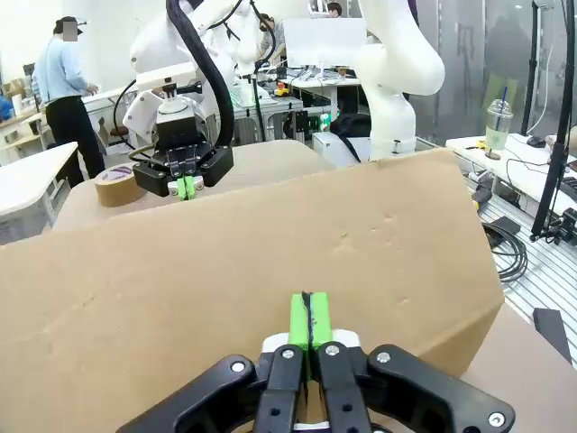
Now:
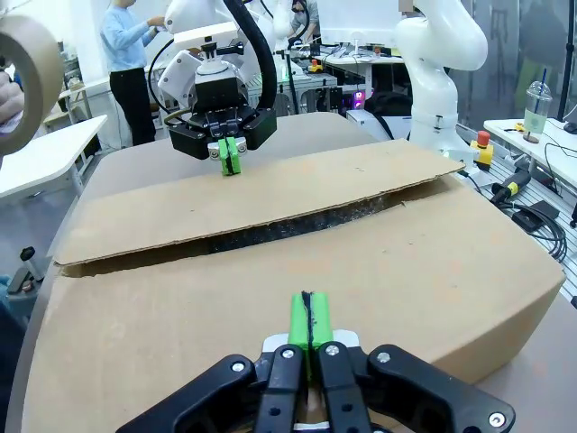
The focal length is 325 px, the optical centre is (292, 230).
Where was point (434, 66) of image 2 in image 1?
[392, 91]
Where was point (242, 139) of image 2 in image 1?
[200, 178]
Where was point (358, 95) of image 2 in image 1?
[324, 116]
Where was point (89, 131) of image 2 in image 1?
[61, 158]
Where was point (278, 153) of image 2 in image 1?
[239, 183]
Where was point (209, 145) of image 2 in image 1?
[169, 184]
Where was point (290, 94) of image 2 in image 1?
[257, 118]
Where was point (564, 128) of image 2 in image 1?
[528, 142]
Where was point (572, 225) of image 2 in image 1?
[532, 239]
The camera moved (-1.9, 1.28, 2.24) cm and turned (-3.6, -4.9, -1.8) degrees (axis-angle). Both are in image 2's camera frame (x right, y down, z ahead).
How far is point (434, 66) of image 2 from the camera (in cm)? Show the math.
In image 1: (392, 91)
Lens distortion: too large to triangulate
Depth ≈ 59.4 cm
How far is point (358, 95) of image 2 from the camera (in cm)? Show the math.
In image 1: (324, 116)
Lens distortion: too large to triangulate
Depth ≈ 215.0 cm
